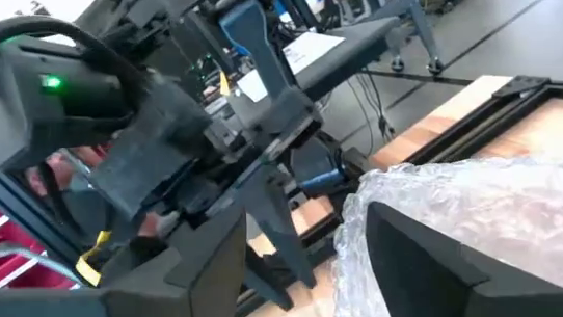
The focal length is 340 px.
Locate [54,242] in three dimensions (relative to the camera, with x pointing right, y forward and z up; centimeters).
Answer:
(-29.5, 43.2, -10.9)

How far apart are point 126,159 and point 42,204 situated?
0.318 metres

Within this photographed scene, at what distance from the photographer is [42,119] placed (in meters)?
0.175

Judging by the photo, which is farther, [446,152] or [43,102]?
[446,152]

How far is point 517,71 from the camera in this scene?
239.2 cm

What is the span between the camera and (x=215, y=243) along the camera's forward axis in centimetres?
7.2

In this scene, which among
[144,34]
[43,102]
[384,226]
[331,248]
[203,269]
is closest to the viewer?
[203,269]

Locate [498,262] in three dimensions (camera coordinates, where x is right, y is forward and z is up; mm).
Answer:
(44, 68, -21)

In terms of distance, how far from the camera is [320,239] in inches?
21.89

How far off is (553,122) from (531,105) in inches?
1.97

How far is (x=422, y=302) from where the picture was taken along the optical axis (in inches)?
2.87

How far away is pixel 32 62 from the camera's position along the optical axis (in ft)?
0.592

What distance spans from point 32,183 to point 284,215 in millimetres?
356

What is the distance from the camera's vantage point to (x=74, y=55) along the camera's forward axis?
0.206 metres

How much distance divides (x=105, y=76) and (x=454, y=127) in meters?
0.557

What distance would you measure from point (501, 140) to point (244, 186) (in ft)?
1.598

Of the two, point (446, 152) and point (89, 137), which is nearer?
point (89, 137)

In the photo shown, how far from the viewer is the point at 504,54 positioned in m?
2.689

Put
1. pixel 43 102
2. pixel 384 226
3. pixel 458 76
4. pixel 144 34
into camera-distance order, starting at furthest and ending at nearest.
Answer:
pixel 458 76
pixel 144 34
pixel 43 102
pixel 384 226

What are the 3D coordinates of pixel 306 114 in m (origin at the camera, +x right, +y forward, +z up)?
(0.017, 0.225, 0.029)

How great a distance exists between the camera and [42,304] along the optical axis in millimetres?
33

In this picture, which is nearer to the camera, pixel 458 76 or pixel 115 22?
pixel 115 22

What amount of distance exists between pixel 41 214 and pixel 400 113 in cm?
266.0
